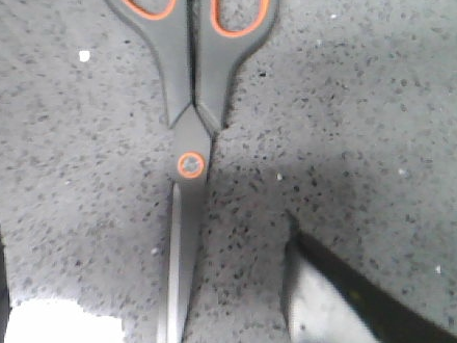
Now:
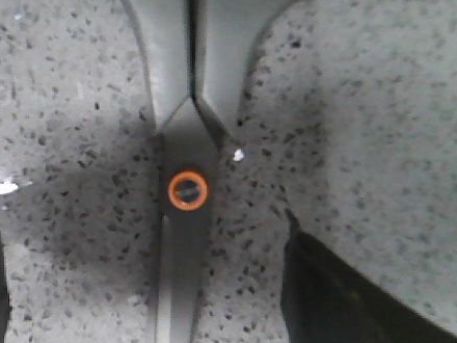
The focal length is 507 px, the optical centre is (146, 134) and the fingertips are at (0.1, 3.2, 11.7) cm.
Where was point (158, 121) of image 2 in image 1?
[170, 118]
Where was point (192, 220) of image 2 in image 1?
[194, 188]
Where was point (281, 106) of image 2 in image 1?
[254, 115]
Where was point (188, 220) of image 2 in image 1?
[191, 188]
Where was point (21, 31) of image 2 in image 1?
[85, 68]
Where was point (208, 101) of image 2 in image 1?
[204, 106]
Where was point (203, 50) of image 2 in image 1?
[199, 75]
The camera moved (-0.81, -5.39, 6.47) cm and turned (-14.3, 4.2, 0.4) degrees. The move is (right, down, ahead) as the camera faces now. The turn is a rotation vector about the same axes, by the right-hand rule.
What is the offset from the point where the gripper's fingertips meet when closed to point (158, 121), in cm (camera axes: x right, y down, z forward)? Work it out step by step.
Match in image 1: (170, 118)
Lens distortion: small
Corrected for the turn = (170, 118) rotated by (14.3, -4.2, -0.4) degrees = (132, -12)
Disparity in y = -12 - 121 = -133 px
Pixels from centre = -12 - 134 = -146 px
Depth = (focal length * move down - pixels from centre * move ahead) / disparity = (507 * (-5.39) - (-146) * 6.47) / (-133) = (-2732.73 - (-944.62)) / (-133) = -1788.11 / (-133) = 13.4 cm
Right of the camera = (x - centre x) * depth / focal length = (158 - 146) * 13.4 / 507 = 0.3 cm
Down from the camera = (y - centre y) * depth / focal length = (121 - 134) * 13.4 / 507 = -0.3 cm
From the fingertips = (right, down, depth) - fingertips = (0.3, -0.3, 13.4) - (0.1, 3.2, 11.7) = (0.2, -3.5, 1.7) cm
Between the fingers? no
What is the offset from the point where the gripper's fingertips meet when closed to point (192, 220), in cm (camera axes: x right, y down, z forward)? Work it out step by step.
Match in image 1: (194, 188)
Lens distortion: small
Corrected for the turn = (194, 188) rotated by (14.3, -4.2, -0.4) degrees = (157, 61)
Disparity in y = 61 - 220 = -159 px
Pixels from centre = 61 - 134 = -73 px
Depth = (focal length * move down - pixels from centre * move ahead) / disparity = (507 * (-5.39) - (-73) * 6.47) / (-159) = (-2732.73 - (-472.31)) / (-159) = -2260.42 / (-159) = 14.2 cm
Right of the camera = (x - centre x) * depth / focal length = (192 - 146) * 14.2 / 507 = 1.3 cm
Down from the camera = (y - centre y) * depth / focal length = (220 - 134) * 14.2 / 507 = 2.4 cm
From the fingertips = (right, down, depth) - fingertips = (1.3, 2.4, 14.2) - (0.1, 3.2, 11.7) = (1.2, -0.8, 2.5) cm
Between the fingers? no
